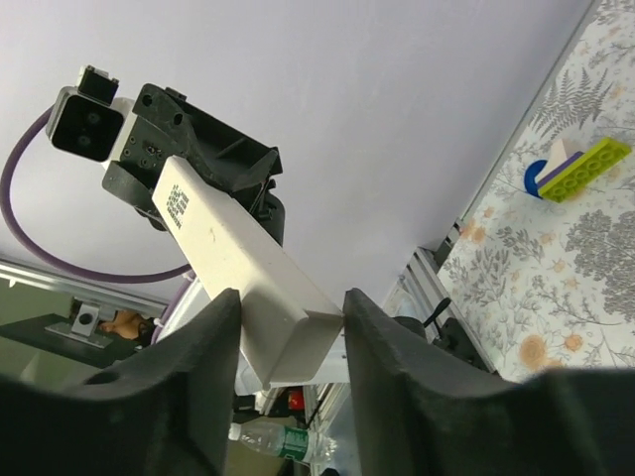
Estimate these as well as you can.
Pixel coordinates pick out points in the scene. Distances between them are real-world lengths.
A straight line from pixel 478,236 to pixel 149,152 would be 54.4 cm long.
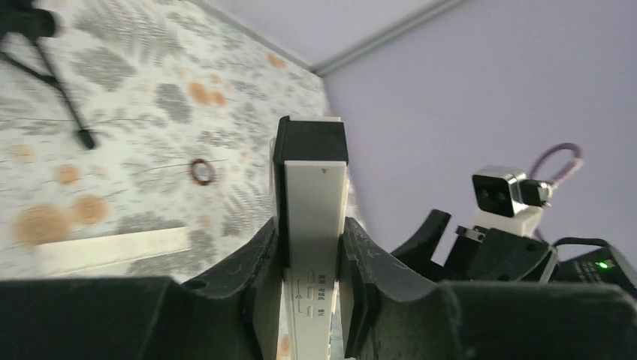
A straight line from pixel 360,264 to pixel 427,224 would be 26.2 cm long.
